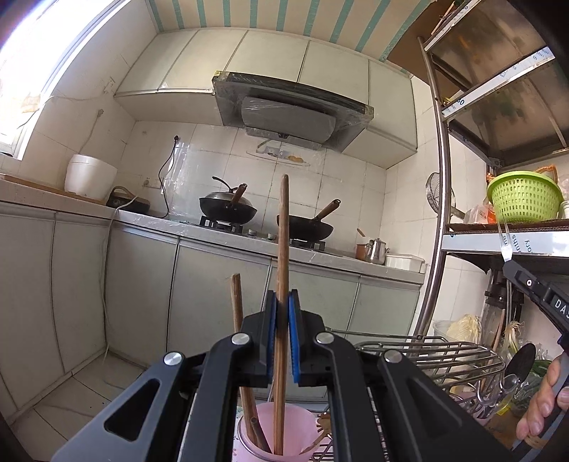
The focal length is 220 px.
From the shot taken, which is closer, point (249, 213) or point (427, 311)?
point (427, 311)

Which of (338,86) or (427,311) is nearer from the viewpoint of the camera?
(427,311)

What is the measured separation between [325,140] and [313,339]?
1545mm

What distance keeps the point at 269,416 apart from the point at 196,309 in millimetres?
805

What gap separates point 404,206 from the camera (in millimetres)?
1253

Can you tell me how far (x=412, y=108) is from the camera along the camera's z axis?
1.151 metres

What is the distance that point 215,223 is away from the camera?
1157 mm

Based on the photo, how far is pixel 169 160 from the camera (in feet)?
4.480

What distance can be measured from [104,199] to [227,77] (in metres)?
0.953

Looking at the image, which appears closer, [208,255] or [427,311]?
[427,311]

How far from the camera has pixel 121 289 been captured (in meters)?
0.802

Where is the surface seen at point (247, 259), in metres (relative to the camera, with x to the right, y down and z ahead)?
(-0.142, 0.069, 0.870)

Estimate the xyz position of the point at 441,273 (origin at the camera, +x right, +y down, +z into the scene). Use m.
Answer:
(0.407, 0.080, 0.452)

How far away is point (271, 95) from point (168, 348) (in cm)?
141.0

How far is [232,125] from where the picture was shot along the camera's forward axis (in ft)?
4.607

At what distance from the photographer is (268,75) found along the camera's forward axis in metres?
1.036

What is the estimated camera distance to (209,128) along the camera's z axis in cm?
140.2

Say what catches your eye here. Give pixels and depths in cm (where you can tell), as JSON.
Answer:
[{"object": "black spoon", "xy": [521, 359]}, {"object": "long wooden chopstick", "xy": [283, 231], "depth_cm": 14.9}, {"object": "metal shelf post", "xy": [442, 214], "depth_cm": 46.5}, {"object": "wire dish rack", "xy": [427, 352]}, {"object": "pink cup", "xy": [302, 423], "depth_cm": 12.9}, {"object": "green basket", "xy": [525, 199]}]
